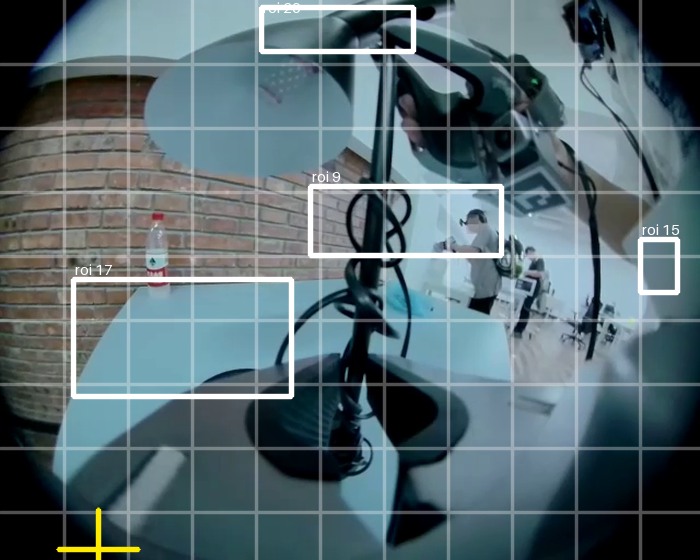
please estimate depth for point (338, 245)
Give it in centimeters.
roughly 86.8 cm

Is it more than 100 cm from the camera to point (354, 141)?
no

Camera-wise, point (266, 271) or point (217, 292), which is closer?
point (217, 292)

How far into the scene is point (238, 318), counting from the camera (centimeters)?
roughly 34.5 cm

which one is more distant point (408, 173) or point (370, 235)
point (408, 173)

